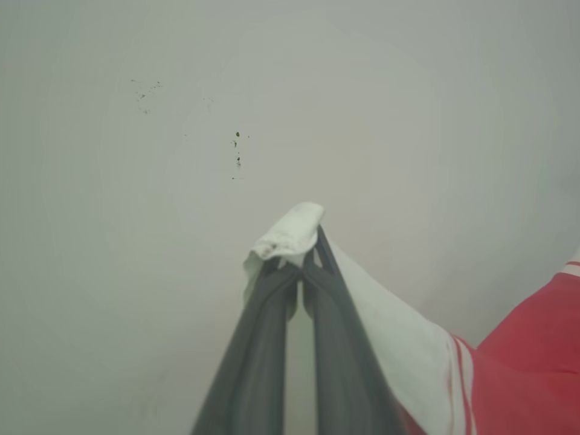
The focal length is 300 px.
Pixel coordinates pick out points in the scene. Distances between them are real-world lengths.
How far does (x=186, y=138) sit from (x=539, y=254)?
57.0 centimetres

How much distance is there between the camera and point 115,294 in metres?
0.293

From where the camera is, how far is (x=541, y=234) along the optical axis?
467mm

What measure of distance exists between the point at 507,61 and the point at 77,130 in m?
0.638

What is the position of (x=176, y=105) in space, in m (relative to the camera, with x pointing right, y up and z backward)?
(-0.111, 0.111, -0.294)

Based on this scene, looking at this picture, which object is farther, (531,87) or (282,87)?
(531,87)

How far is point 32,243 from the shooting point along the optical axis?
0.270m

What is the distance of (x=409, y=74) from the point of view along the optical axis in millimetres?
371

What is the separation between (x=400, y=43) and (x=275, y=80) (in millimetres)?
186

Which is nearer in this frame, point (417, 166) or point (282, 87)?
point (282, 87)

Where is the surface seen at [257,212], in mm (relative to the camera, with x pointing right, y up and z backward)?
(-36, 5, -326)

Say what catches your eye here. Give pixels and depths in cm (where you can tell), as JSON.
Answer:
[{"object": "garment", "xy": [577, 356]}, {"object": "pale wall", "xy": [106, 241], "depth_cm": 28.7}]

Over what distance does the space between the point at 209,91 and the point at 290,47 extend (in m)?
0.104

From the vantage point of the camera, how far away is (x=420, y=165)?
1.255 feet

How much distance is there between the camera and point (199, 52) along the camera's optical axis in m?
0.295

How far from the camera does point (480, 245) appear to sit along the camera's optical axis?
425 mm

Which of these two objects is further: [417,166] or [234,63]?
[417,166]

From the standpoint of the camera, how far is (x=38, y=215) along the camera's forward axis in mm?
269
